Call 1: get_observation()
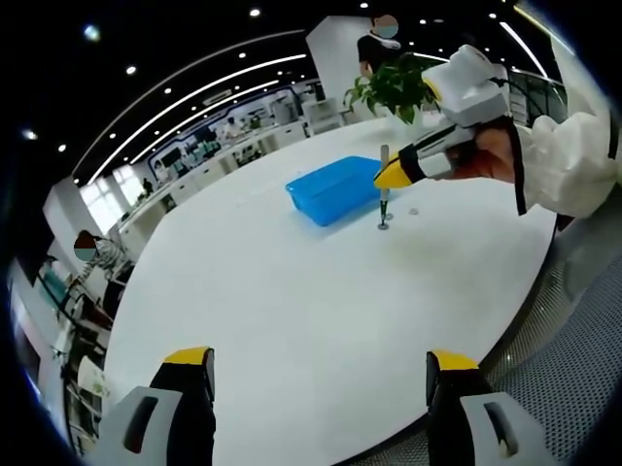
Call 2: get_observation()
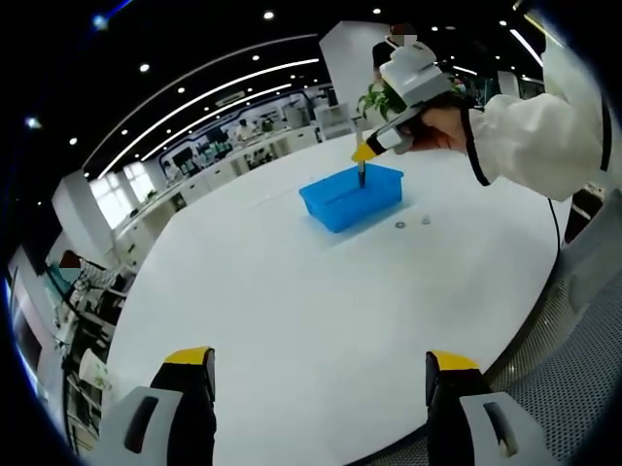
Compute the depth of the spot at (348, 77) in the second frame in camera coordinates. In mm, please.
2494
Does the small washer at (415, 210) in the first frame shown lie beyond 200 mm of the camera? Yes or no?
yes
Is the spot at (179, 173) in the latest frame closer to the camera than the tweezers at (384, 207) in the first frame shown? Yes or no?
no
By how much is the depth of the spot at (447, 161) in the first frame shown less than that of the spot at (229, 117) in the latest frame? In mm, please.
3952
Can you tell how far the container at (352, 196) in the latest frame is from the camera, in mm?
309
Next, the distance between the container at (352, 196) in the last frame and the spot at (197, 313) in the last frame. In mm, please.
312
